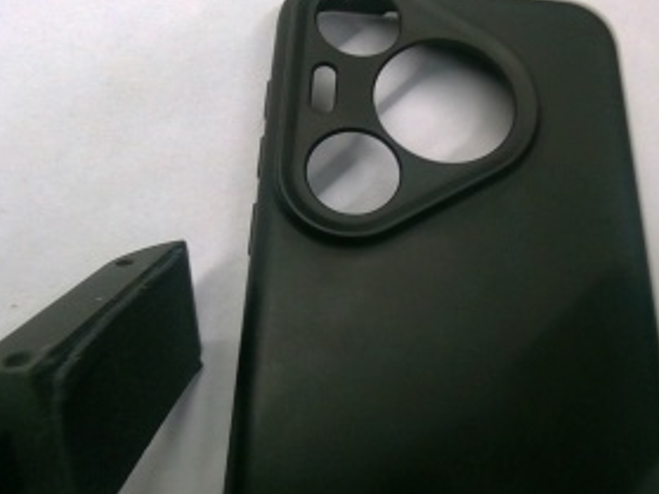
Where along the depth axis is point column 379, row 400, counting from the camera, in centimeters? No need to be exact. 8 cm
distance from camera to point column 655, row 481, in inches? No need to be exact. 3 in
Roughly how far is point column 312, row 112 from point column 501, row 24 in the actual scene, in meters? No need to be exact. 0.05 m
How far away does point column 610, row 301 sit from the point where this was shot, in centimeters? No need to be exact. 9 cm
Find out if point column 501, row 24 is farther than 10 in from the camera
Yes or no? no
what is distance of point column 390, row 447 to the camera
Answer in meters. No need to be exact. 0.08 m
